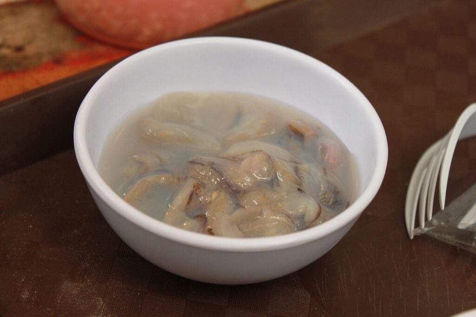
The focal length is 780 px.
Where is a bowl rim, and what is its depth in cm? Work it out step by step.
Pixel: (207, 238)
Edges: (76, 145), (383, 174)
Size in the image = √((383 - 76)² + (174 - 145)²) = 308 px
True size ≈ 10.5 cm
Distance = focal length · true size / size in the image = 780 · 10.5 / 308 = 26.6 cm
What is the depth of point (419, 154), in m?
0.356
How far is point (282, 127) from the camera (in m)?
0.326
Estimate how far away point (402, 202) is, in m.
0.333
